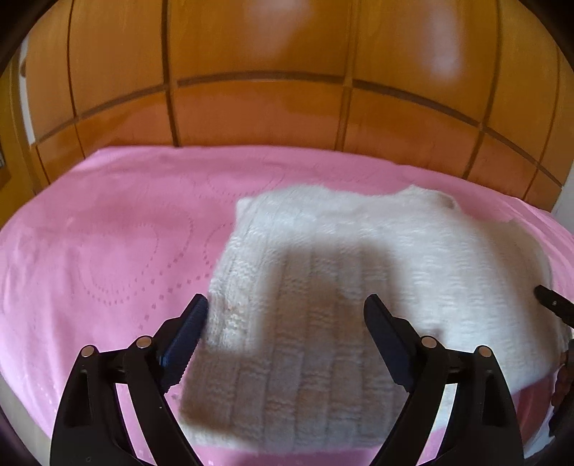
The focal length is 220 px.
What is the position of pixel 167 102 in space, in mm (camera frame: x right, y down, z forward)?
(-252, -285, 347)

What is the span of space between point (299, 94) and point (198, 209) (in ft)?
0.96

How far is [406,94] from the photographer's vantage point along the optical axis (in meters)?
0.33

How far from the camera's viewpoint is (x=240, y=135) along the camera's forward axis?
0.41 m

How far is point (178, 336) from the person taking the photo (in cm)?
7.6

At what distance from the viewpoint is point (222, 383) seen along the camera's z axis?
0.09m

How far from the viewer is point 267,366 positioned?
98 mm

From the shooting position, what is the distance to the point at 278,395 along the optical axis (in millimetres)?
88

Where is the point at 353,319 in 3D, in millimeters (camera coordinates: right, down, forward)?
(37, 46, 115)

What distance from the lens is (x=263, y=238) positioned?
157 mm

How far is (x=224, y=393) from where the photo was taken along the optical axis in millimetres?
86

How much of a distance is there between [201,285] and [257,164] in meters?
0.23

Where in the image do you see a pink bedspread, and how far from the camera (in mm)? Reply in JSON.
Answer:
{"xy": [108, 251], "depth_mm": 174}

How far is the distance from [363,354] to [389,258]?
70mm

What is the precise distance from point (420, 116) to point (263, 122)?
33.2 centimetres

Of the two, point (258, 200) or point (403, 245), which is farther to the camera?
point (258, 200)

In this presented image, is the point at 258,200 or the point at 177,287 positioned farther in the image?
the point at 258,200
